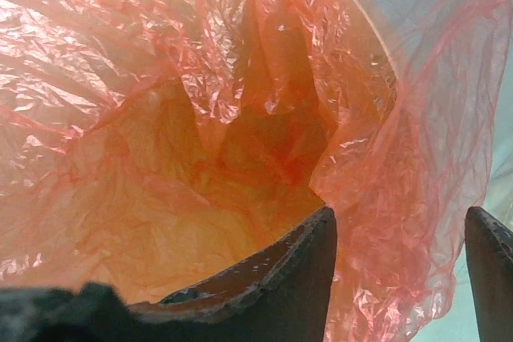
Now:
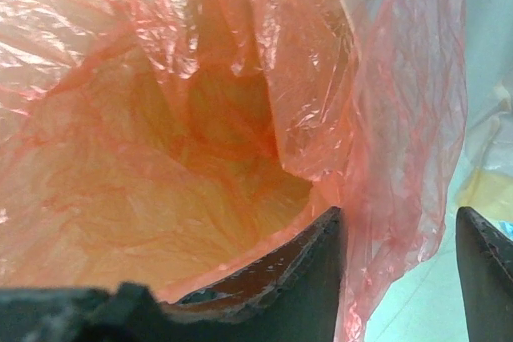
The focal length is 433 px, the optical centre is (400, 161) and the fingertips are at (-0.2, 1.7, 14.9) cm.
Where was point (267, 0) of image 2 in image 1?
[319, 56]
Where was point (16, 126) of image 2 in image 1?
[53, 164]
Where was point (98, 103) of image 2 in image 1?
[128, 137]
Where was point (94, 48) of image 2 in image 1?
[135, 89]
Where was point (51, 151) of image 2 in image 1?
[85, 189]
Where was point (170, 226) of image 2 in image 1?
[192, 263]
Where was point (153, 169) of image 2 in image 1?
[177, 202]
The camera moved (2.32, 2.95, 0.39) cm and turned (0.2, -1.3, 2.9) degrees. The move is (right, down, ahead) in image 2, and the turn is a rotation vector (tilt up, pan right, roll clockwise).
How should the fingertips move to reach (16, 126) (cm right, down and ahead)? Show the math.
Match in image 1: (53, 164)
Lens distortion: small
Corrected for the turn = (53, 164) rotated by (-0.2, 1.3, -2.9) degrees = (69, 182)
Disparity in y = 182 - 126 = 56 px
Pixels from centre = 182 - 161 = 21 px
Depth = (focal length * move down - pixels from centre * move ahead) / disparity = (433 * 2.95 - 21 * 0.39) / 56 = (1277.35 - 8.19) / 56 = 1269.16 / 56 = 22.7 cm
Right of the camera ~ -20.5 cm
Down from the camera ~ -1.9 cm
From the fingertips = (right, down, depth) - fingertips = (-20.5, -1.9, 22.7) - (-0.2, 1.7, 14.9) = (-20.3, -3.6, 7.8) cm
Would closing now pinch that exact spot? no
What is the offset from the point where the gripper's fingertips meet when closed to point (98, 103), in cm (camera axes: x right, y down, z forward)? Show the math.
Match in image 1: (128, 137)
Lens distortion: small
Corrected for the turn = (128, 137) rotated by (-0.2, 1.3, -2.9) degrees = (141, 152)
Disparity in y = 152 - 103 = 49 px
Pixels from centre = 152 - 161 = -9 px
Depth = (focal length * move down - pixels from centre * move ahead) / disparity = (433 * 2.95 - (-9) * 0.39) / 49 = (1277.35 - (-3.51)) / 49 = 1280.86 / 49 = 26.1 cm
Right of the camera ~ -18.5 cm
Down from the camera ~ -3.5 cm
From the fingertips = (right, down, depth) - fingertips = (-18.5, -3.5, 26.1) - (-0.2, 1.7, 14.9) = (-18.3, -5.2, 11.2) cm
Would closing now pinch that exact spot? no
